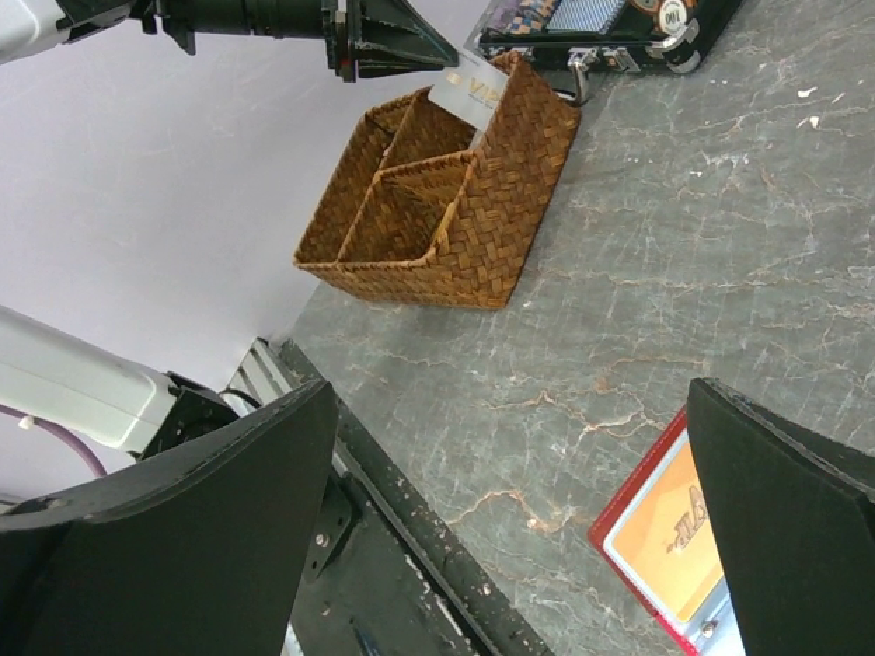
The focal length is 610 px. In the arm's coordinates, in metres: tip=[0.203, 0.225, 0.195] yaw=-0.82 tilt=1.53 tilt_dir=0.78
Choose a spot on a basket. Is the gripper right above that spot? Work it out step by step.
Basket: pixel (463, 224)
Where the gripper would land: (791, 548)
Offset right in the picture ≈ -0.144 m
Offset up in the picture ≈ 0.237 m
Picture right, in the arm's axes = (cos(yaw), sin(yaw)) = (cos(-0.82), sin(-0.82)) = (0.682, -0.731)
Picture up, in the arm's axes = (-sin(yaw), cos(yaw)) = (0.731, 0.682)
Move = offset right × picture right + offset up × picture up = -0.144 × (0.682, -0.731) + 0.237 × (0.731, 0.682) = (0.075, 0.267) m
Goal = tip + move = (0.203, 0.225) + (0.075, 0.267) = (0.278, 0.492) m
Length of the move = √(0.075² + 0.267²) = 0.277 m
Lined up (within 0.02 m)? 0.277 ≥ 0.02, so no
